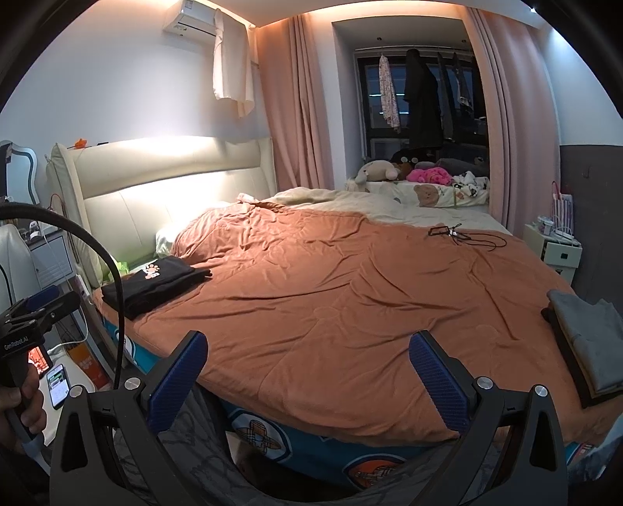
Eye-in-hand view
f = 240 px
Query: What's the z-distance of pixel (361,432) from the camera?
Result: 0.29 m.
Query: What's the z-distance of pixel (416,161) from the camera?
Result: 1.79 m.
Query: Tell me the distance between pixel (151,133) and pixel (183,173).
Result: 0.39 m.
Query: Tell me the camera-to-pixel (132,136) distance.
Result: 1.08 m.
